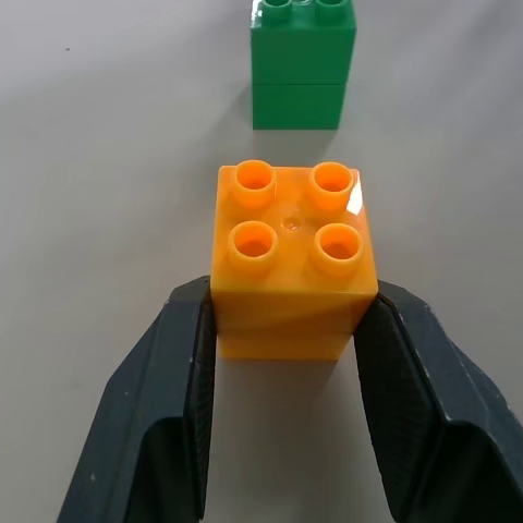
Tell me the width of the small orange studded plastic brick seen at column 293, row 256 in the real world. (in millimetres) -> About 32 millimetres, judging by the image.
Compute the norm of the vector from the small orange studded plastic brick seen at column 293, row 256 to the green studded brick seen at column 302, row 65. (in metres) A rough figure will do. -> About 0.08 metres.
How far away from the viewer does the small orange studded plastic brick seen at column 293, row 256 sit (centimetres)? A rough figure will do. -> Depth: 9 centimetres.
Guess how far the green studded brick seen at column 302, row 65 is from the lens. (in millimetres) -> Depth: 135 millimetres.
